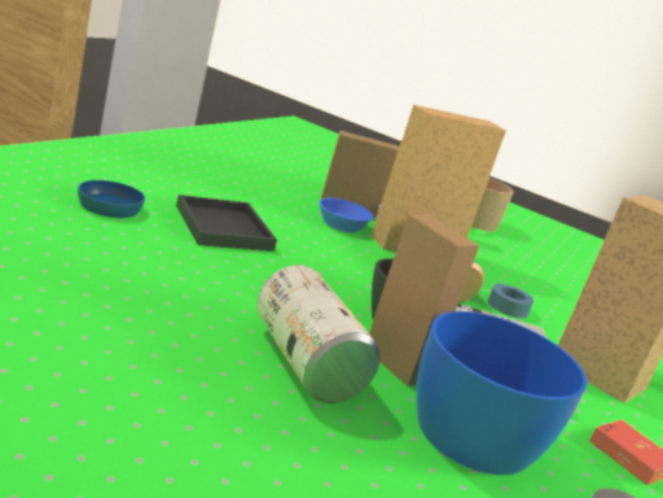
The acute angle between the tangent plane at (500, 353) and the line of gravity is 5 deg.
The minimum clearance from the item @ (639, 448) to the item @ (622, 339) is 0.069m.
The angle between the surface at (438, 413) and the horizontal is 79 deg.
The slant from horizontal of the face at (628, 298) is 90 deg.
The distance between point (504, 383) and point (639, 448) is 0.124m.
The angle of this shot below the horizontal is 21 deg.
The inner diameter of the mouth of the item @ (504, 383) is 0.119m.
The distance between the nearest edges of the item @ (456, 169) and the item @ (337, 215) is 0.006m.
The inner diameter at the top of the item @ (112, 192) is 0.069m.
